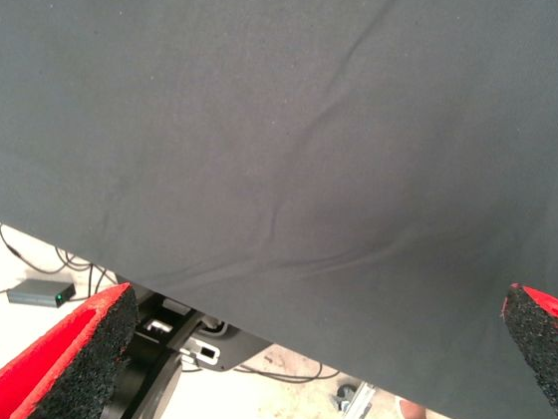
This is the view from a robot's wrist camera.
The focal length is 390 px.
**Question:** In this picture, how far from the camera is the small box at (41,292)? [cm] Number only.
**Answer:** 132.2

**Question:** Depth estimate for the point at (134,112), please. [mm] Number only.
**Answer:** 255

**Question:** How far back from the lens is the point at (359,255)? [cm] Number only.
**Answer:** 26.2

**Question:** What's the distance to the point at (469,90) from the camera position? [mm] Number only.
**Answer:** 218

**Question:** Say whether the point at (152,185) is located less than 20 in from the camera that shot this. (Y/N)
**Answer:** Y

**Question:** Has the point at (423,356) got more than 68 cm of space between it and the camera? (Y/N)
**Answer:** N

